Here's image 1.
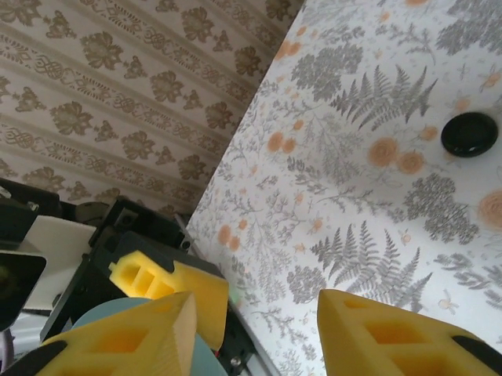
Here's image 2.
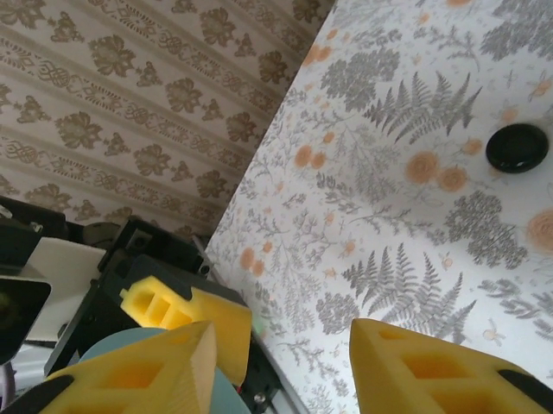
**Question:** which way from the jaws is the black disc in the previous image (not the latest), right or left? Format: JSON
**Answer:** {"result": "right"}

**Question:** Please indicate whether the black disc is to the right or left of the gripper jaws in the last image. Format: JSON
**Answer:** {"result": "right"}

